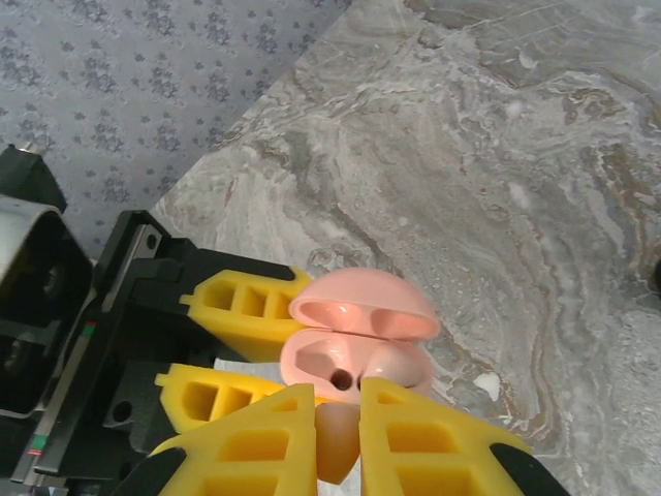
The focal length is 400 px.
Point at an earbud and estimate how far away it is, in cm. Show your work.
Pixel: (390, 364)
Edge pixels: (370, 359), (423, 370)
Span in the image = sqrt((423 - 370)^2 + (370 - 359)^2) = 54 px
Actual span ≈ 1.7 cm
Distance from the camera = focal length * actual span / span in the image = 400 * 1.7 / 54 = 12.6 cm
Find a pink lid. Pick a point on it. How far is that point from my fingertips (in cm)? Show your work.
Where the fingertips would meet: pixel (336, 401), depth ≈ 9.3 cm
Pink lid: pixel (354, 300), depth ≈ 12.0 cm
Ahead = object depth - fingertip depth = 12.0 - 9.3 = 2.7 cm
Right of the fingertips ≈ 0.6 cm
Down from the fingertips ≈ -2.0 cm
Distance = sqrt(ahead^2 + right^2 + down^2) = sqrt(2.7^2 + 0.6^2 + (-2.0)^2) = 3.4 cm
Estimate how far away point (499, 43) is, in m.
0.484
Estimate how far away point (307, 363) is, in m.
0.128
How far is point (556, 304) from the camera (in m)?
0.327
